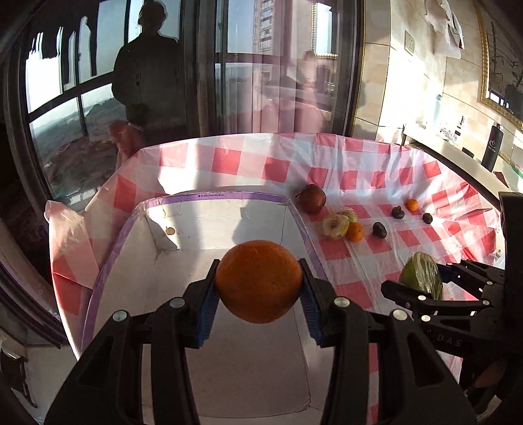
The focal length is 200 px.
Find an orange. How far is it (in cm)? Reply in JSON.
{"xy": [258, 279], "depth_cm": 8.9}
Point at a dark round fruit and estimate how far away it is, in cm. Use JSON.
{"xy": [378, 229], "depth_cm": 39.6}
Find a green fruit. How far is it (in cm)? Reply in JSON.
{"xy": [420, 273], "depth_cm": 13.5}
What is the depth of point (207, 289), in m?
0.088
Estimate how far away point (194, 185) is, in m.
0.407
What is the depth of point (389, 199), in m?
0.527
